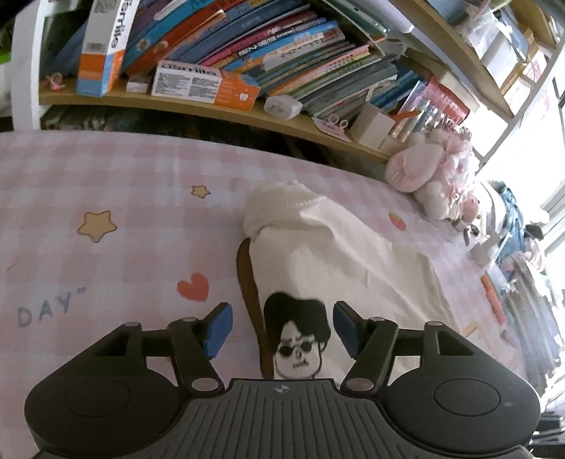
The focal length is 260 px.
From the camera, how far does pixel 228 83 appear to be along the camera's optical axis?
29.5 centimetres

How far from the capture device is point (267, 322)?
170mm

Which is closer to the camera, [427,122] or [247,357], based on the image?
[247,357]

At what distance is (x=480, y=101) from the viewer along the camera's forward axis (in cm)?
47.8

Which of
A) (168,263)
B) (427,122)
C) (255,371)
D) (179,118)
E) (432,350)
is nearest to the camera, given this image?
(432,350)

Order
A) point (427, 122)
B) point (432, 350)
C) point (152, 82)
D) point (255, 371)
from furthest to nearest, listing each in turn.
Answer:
point (427, 122) → point (152, 82) → point (255, 371) → point (432, 350)

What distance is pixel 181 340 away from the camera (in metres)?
0.08

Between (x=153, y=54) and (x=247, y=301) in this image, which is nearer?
(x=247, y=301)

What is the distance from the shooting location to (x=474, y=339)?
29.2 cm

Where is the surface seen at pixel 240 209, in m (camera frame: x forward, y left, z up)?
(0.262, 0.042, 0.035)

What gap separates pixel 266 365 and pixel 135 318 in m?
0.09

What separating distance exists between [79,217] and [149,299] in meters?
0.10

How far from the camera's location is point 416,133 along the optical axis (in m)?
0.44

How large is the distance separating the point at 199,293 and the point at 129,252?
0.209 feet

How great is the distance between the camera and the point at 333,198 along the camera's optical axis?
350mm

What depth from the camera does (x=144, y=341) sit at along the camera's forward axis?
0.254ft

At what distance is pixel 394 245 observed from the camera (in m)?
0.29

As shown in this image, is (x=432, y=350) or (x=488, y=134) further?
(x=488, y=134)

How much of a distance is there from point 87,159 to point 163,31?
20.0 cm

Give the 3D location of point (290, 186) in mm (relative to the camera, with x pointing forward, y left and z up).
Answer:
(219, -6, 48)

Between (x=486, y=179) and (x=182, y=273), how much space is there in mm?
1678

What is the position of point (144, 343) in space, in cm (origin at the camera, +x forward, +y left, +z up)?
(7.7, 4.7, -3.3)

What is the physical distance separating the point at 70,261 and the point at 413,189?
521mm
